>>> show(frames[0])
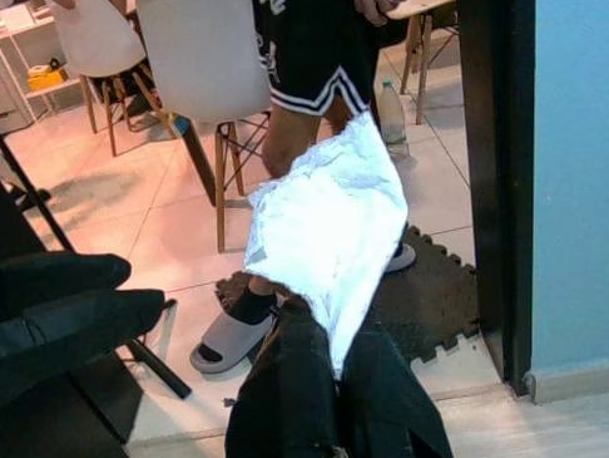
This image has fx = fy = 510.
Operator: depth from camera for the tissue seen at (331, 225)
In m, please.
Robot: 0.105 m
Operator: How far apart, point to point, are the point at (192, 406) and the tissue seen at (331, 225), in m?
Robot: 1.056 m
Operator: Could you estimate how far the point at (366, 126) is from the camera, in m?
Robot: 0.126 m
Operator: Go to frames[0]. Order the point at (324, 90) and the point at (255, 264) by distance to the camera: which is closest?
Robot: the point at (255, 264)
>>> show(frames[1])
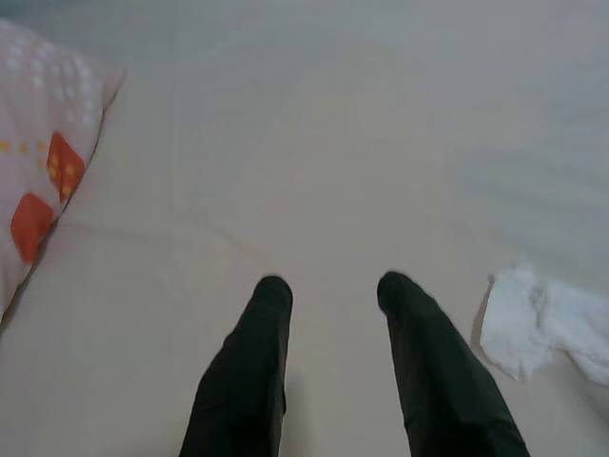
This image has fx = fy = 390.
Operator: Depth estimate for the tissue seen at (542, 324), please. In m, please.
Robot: 0.246 m
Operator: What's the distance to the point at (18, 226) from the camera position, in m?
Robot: 0.329 m
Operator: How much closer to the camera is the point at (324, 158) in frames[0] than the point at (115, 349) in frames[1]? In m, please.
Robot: 0.164 m
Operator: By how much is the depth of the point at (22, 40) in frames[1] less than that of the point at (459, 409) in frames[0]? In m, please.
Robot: 0.501 m
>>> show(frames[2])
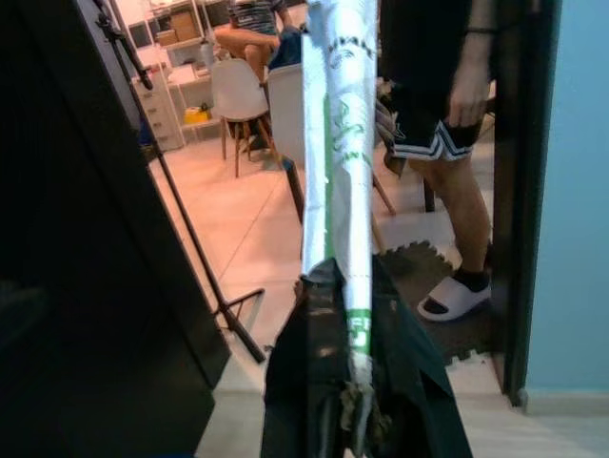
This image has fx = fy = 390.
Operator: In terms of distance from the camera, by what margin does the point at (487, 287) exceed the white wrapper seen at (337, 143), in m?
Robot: 1.018 m
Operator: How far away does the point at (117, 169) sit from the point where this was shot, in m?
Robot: 0.805 m
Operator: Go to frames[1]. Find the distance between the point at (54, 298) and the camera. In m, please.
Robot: 0.321 m
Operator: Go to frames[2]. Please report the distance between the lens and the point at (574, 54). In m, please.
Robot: 0.513 m
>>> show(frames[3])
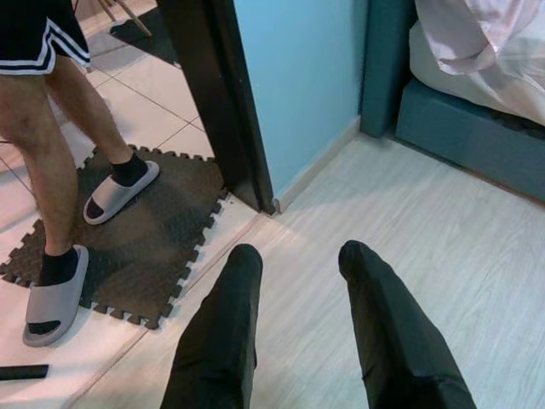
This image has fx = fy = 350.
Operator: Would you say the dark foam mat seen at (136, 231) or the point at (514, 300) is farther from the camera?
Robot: the dark foam mat seen at (136, 231)
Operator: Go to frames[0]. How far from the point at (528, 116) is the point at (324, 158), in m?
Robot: 0.595 m
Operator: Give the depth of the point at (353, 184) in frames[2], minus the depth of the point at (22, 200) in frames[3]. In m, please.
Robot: -1.006 m
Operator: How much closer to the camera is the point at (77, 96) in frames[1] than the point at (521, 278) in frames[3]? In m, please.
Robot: 0.359 m
